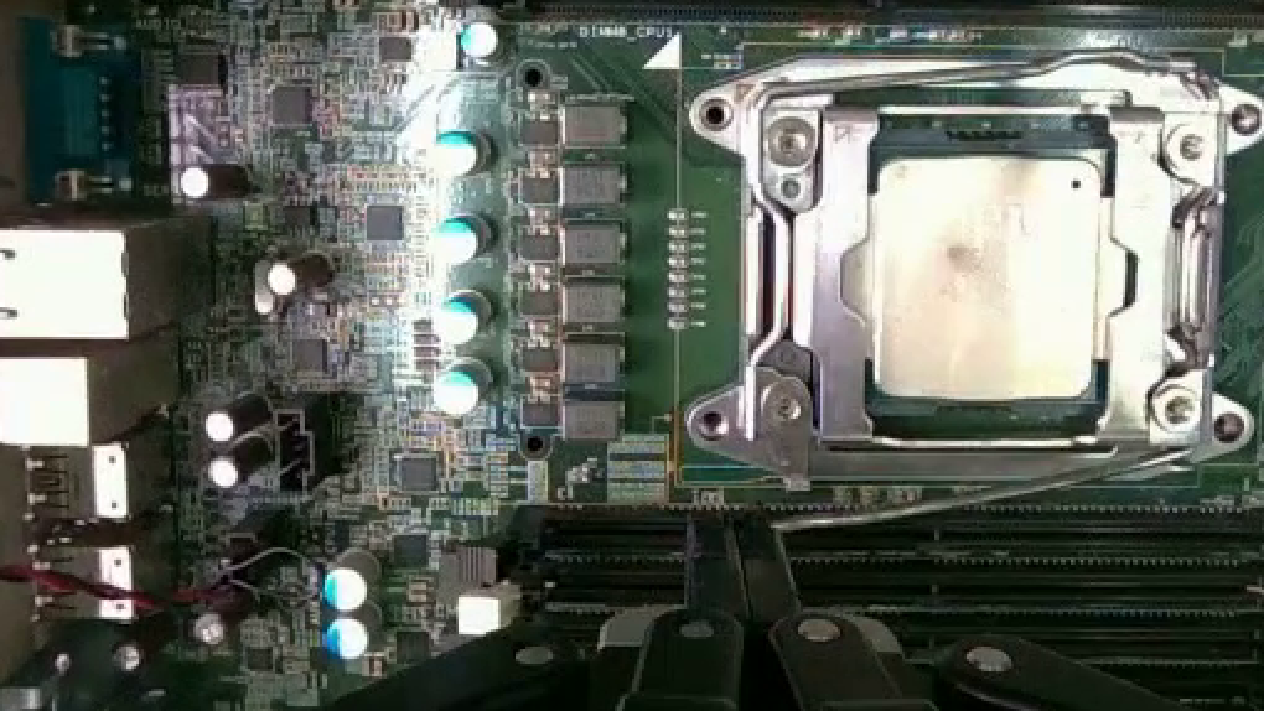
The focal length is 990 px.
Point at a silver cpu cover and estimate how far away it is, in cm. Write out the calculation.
Location: (977, 234)
Opposite edges: (744, 273), (1217, 264)
Span in pixels = √((1217 - 744)² + (273 - 264)²) = 473 px
True span ≈ 8.2 cm
Depth = focal length × true span / span in pixels = 990 × 8.2 / 473 = 17.2 cm
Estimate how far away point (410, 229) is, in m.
0.17
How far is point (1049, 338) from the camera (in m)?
0.17
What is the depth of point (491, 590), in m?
0.17
